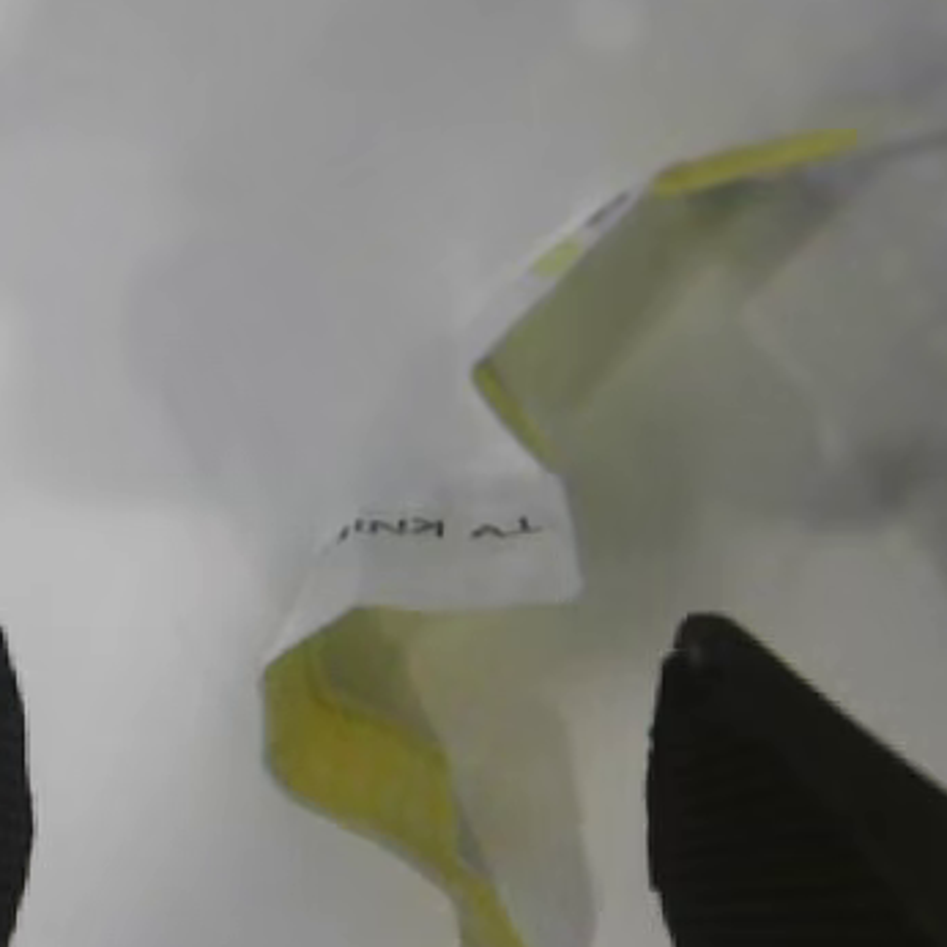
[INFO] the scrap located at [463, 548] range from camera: 0.163 m
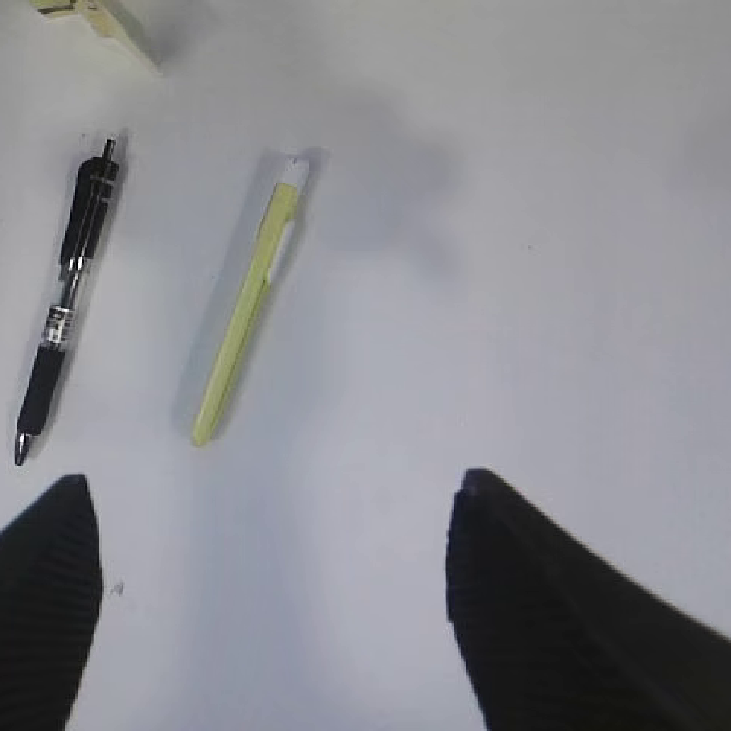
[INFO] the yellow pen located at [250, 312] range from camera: 0.311 m
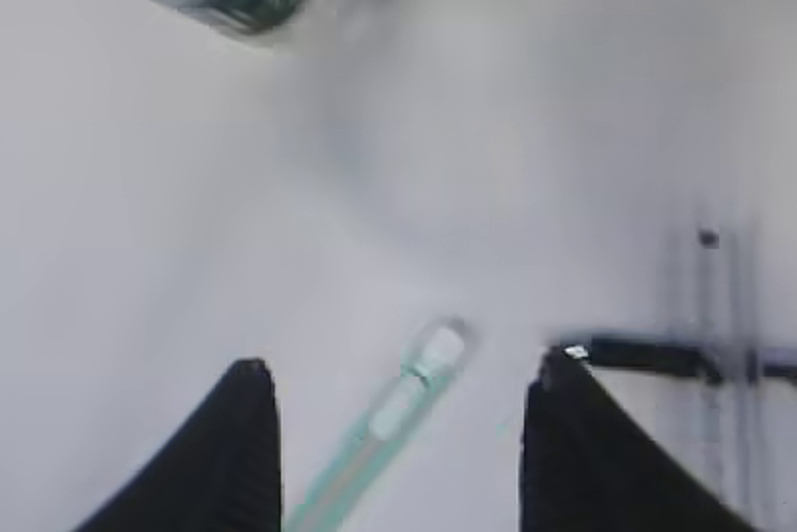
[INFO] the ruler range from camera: 0.351 m
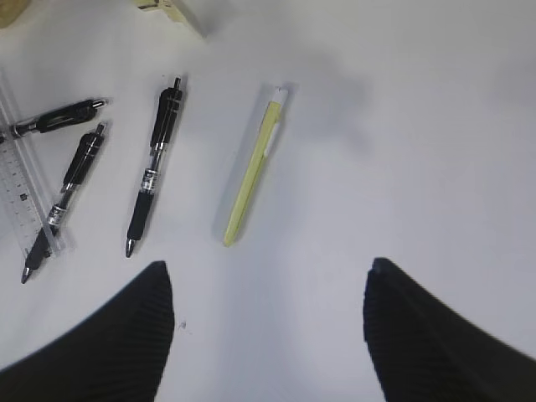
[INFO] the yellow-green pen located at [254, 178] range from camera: 0.312 m
